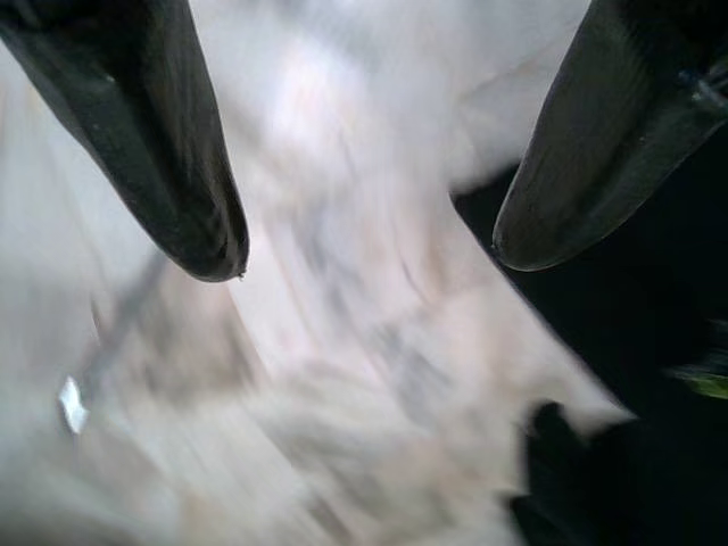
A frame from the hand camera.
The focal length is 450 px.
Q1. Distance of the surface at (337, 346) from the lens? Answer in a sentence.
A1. The surface at (337, 346) has a depth from the camera of 913mm.

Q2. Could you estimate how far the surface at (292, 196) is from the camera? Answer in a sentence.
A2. The surface at (292, 196) lies at roughly 786mm from the camera.

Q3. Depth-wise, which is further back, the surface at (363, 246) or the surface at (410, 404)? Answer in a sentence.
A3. Of the two, the surface at (363, 246) and the surface at (410, 404), the farther is the surface at (410, 404).

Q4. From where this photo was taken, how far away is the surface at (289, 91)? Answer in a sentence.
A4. The distance between the camera and the surface at (289, 91) comes out to 713mm.

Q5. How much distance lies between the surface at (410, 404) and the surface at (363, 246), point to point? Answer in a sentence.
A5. Going straight from the surface at (410, 404) to the surface at (363, 246) covers 369mm.

